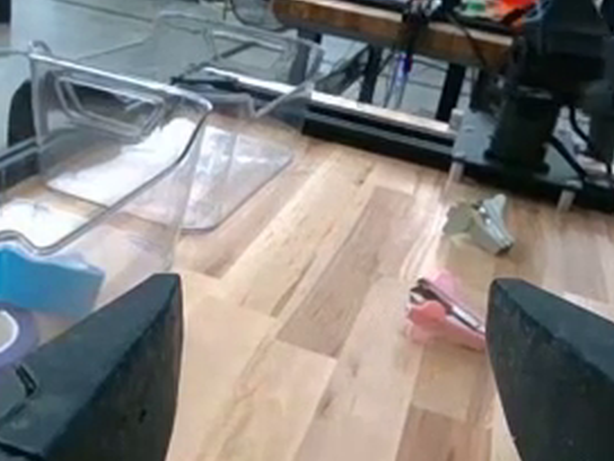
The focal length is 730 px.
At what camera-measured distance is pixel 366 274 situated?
52.2 cm

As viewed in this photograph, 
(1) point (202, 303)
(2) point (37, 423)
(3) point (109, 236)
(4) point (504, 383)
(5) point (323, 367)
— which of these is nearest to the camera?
(2) point (37, 423)

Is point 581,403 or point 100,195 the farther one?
point 100,195

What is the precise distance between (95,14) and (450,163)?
4.365m

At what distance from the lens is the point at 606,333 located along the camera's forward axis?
87 millimetres

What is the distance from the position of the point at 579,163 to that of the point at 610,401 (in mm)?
744

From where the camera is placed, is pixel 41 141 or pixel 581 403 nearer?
pixel 581 403

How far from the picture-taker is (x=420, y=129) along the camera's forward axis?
0.821m

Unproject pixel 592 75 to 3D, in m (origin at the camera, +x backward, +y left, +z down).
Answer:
(-0.679, -0.263, -0.143)

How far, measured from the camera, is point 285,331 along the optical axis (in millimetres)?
436

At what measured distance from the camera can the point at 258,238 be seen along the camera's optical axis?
1.766 feet

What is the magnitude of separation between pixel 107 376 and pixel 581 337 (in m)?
0.053

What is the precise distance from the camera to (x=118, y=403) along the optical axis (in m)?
0.075

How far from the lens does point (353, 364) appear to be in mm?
418

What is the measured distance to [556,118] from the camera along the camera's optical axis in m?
0.720

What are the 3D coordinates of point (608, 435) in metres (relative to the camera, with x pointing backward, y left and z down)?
(-0.078, -0.031, 0.021)

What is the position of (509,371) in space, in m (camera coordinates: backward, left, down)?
(-0.101, -0.027, 0.019)

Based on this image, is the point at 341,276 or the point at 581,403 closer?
the point at 581,403

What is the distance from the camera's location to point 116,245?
489 mm

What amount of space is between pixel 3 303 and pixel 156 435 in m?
0.293

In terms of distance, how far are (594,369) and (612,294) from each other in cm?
52.9

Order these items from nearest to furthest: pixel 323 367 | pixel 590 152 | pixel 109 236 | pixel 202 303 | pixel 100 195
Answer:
pixel 323 367, pixel 202 303, pixel 109 236, pixel 100 195, pixel 590 152

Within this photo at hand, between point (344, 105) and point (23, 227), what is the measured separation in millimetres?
450
